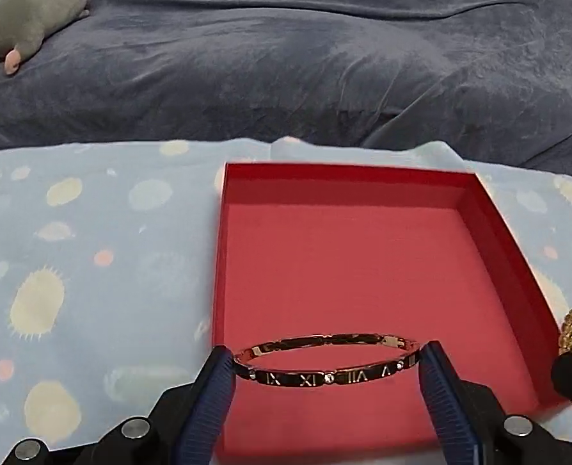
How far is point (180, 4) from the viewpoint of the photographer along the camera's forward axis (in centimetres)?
100.1

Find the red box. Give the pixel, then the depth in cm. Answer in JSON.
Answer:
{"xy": [362, 279], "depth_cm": 31.5}

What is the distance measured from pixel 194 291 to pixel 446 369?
0.234m

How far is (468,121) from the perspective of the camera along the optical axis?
0.841m

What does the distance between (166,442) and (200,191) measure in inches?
12.77

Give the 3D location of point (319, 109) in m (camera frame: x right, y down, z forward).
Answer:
(0.069, -0.264, 0.813)

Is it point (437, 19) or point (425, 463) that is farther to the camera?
point (437, 19)

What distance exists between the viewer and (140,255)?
1.044 feet

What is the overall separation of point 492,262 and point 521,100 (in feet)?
2.421

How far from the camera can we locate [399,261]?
0.331 m

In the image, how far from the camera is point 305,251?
1.090 feet

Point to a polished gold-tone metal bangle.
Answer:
(323,360)

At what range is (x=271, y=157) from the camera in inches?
16.68

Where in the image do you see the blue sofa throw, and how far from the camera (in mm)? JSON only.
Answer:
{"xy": [290, 41], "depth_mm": 812}

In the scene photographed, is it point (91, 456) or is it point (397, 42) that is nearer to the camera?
point (91, 456)

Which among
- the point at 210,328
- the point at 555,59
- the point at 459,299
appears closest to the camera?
the point at 210,328

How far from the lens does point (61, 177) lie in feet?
1.266

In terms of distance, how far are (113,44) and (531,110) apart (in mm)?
1035

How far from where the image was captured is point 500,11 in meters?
0.970

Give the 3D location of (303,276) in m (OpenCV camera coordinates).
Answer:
(0.014, 0.035, 0.313)
